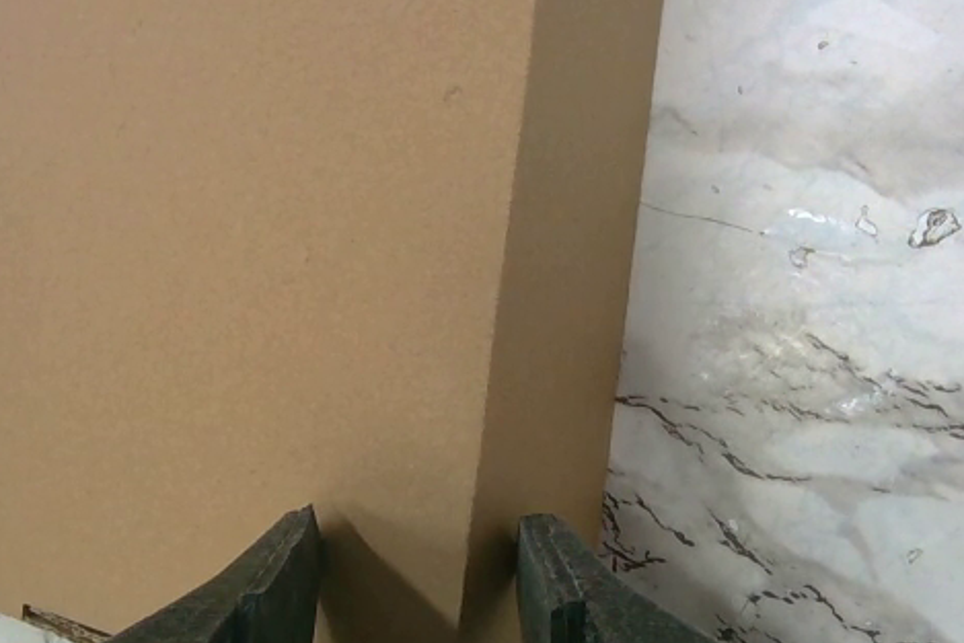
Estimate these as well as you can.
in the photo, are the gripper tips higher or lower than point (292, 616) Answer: higher
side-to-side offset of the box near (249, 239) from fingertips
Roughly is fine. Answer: left: 35 mm
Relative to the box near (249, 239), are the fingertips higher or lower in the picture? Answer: lower
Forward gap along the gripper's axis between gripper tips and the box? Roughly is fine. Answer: 55 mm
